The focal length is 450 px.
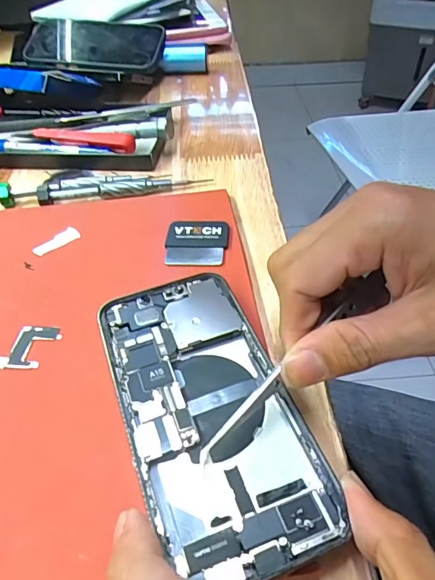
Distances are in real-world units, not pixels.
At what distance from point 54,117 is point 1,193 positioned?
0.13 meters

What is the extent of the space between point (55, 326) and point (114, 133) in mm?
196

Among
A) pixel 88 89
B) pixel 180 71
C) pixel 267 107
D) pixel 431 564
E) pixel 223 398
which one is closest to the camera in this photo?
pixel 431 564

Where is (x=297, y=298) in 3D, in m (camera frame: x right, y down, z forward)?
(0.034, 0.004, 0.189)

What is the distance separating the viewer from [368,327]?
0.583ft

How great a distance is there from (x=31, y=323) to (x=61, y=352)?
28 millimetres

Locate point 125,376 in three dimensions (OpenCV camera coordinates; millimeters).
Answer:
(-43, 41, 209)

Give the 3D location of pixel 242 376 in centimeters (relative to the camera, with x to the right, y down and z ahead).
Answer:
(1.2, 4.1, 21.4)

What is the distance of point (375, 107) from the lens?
185.6 cm

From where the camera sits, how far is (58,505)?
0.18 metres

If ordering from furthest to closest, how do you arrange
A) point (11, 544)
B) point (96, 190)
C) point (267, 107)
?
1. point (267, 107)
2. point (96, 190)
3. point (11, 544)

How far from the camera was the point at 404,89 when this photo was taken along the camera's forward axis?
1.77 m

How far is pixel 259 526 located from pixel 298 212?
5.791 ft

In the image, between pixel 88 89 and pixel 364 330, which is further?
pixel 88 89

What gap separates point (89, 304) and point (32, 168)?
17.7cm

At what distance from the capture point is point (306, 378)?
0.603ft

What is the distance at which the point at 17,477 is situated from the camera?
18.5 cm

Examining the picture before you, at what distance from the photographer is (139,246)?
0.929 feet

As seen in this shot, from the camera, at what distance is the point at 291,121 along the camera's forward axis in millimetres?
1819

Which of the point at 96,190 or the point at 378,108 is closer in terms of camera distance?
the point at 96,190

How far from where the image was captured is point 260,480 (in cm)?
24.9

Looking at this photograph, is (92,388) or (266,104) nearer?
(92,388)

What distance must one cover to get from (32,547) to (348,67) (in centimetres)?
211.8
